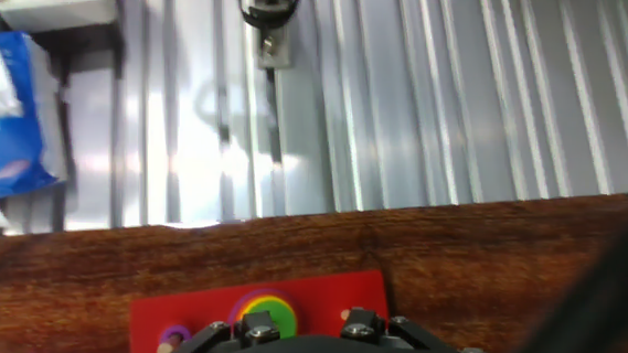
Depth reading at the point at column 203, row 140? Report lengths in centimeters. 38.5cm
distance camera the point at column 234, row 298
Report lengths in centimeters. 34.4cm
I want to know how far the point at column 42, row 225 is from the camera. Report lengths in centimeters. 35.2cm
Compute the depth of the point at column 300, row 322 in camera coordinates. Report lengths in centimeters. 34.5cm
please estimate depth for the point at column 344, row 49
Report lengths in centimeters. 42.2cm
